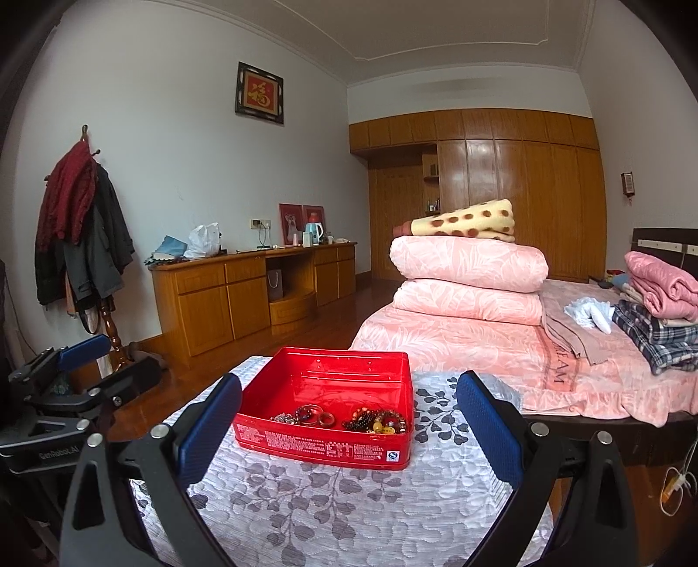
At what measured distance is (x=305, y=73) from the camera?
2.574 metres

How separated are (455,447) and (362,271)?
3.990 m

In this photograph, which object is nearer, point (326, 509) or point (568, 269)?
point (326, 509)

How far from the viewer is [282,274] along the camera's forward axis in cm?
225.7

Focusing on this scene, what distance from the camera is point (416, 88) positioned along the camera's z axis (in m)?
2.911

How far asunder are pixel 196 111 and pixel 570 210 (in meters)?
4.102

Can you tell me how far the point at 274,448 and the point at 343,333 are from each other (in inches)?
71.63

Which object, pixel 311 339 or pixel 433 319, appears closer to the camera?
pixel 433 319

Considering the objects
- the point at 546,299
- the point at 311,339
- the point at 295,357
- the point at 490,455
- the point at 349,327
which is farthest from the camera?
the point at 349,327

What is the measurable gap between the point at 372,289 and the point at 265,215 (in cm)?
173.6

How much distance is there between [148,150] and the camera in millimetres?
1349

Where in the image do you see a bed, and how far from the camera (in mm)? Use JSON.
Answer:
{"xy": [501, 349], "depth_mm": 751}

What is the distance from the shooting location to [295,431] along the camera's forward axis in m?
0.293

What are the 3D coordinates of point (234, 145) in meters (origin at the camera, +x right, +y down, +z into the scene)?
(-1.062, -1.407, 2.034)

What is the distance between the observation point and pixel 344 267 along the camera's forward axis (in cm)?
299.9

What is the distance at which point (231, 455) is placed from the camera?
303mm

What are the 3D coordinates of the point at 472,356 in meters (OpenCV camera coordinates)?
(0.385, 0.187, 0.765)

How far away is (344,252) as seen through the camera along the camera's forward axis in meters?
2.972
